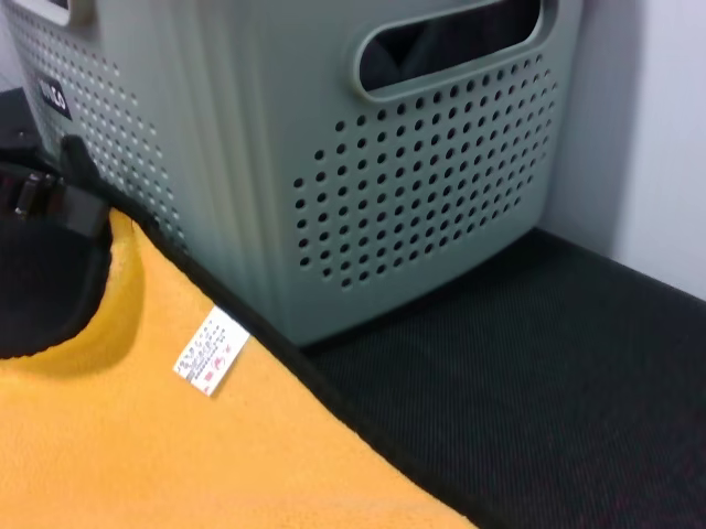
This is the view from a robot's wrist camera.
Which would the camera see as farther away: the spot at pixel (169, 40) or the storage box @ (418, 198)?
storage box @ (418, 198)
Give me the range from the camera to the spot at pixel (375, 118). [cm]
29.8
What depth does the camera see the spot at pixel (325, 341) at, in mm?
371
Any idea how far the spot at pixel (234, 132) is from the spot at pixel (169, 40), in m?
0.042
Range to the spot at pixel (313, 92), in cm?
27.3
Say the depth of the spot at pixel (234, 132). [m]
0.272
